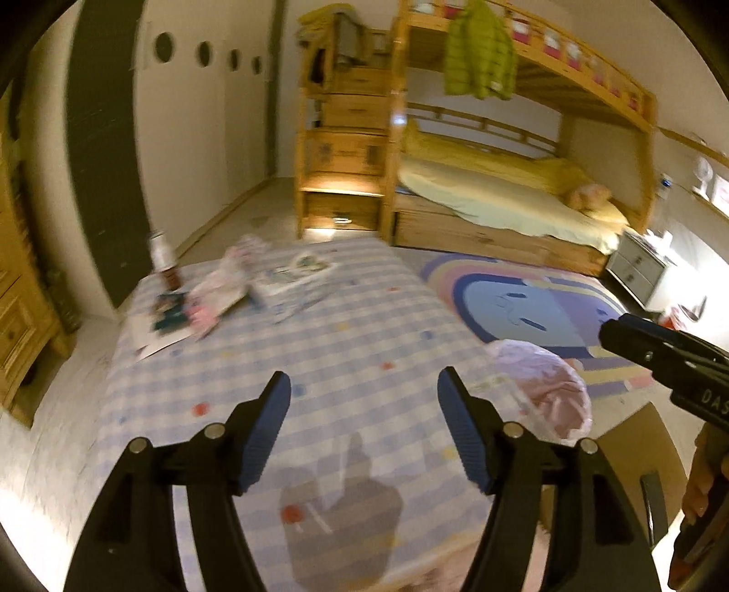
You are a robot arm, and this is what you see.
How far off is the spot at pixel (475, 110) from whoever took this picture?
Around 2.01 metres
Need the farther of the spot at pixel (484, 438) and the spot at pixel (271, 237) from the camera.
The spot at pixel (271, 237)
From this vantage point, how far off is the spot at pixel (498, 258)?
Around 1.42 metres
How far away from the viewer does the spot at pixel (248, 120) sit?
Around 1.62 metres
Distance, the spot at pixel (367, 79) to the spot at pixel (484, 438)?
Around 2.40 metres
